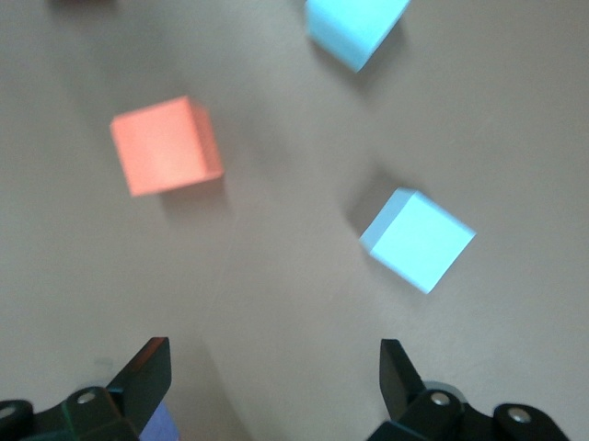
As shown by the wrist cam, the gripper reaches the orange block at [166, 143] in aim by moving up.
With the gripper as reference, the orange block at [166, 143] sits to the left.
To be level with the orange block at [166, 143], the gripper must still advance 119 millimeters.
